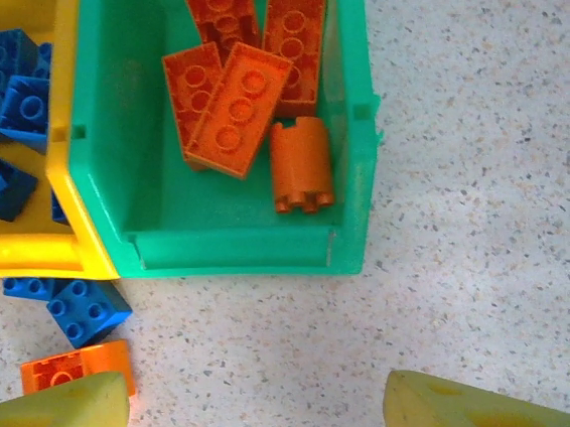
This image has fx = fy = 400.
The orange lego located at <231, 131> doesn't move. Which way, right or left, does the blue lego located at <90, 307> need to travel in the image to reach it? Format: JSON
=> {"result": "right"}
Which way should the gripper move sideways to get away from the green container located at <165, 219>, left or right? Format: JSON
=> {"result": "right"}
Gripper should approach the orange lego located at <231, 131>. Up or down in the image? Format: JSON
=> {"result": "up"}
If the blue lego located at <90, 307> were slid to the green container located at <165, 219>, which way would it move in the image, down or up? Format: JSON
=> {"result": "up"}
